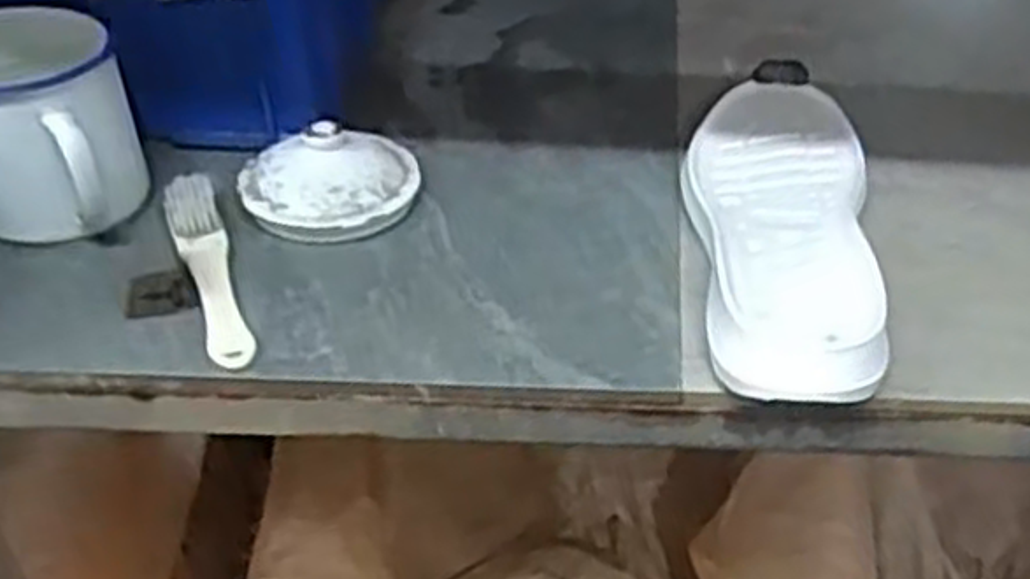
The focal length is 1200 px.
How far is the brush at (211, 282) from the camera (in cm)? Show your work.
Edge pixels: (180, 175), (240, 370)
Actual size across the line of sight ~ 11.0 cm
Apparent size = sqrt((240 - 180)**2 + (370 - 175)**2) = 204 px
Depth = focal length * actual size / apparent size = 1200 * 11.0 / 204 = 64.7 cm
